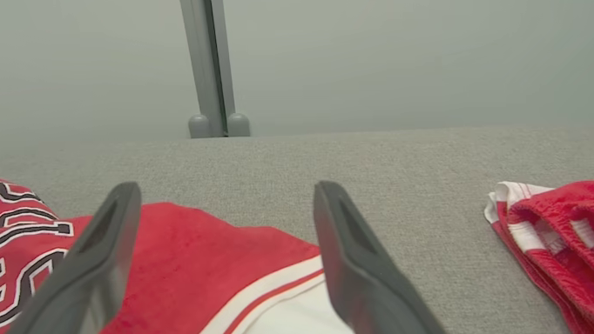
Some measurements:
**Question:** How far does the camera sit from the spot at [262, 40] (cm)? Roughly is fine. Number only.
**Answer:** 70

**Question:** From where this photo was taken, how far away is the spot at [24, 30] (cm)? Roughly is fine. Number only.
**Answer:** 67

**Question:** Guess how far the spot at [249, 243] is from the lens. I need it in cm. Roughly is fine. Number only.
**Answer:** 26

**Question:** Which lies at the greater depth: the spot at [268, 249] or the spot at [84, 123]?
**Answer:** spot at [84, 123]

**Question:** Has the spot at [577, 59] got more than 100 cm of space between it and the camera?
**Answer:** nope

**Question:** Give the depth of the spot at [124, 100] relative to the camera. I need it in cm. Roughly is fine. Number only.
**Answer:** 75

